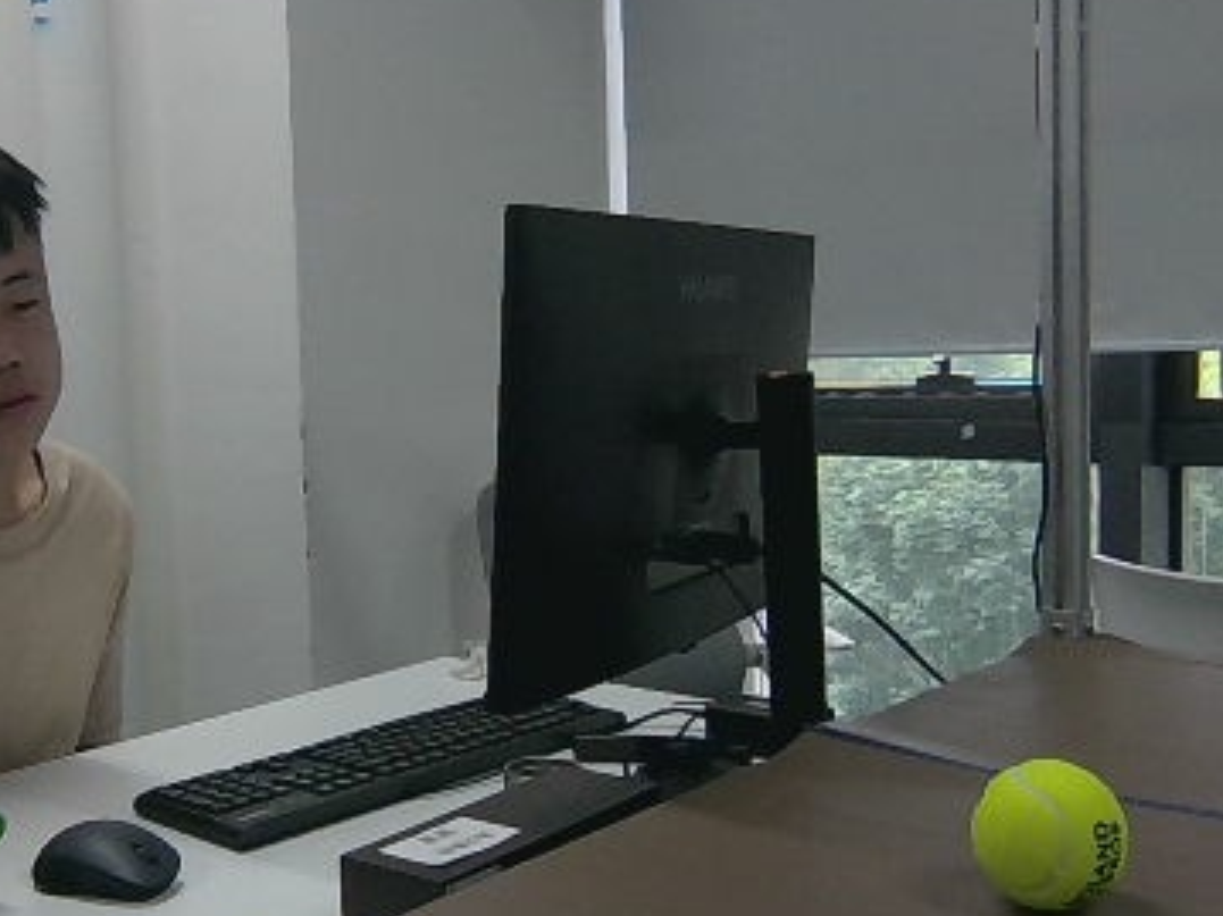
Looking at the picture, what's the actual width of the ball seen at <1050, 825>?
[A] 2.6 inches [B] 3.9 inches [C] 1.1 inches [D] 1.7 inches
[A]
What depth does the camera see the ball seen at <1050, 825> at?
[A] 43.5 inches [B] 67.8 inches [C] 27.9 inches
[C]
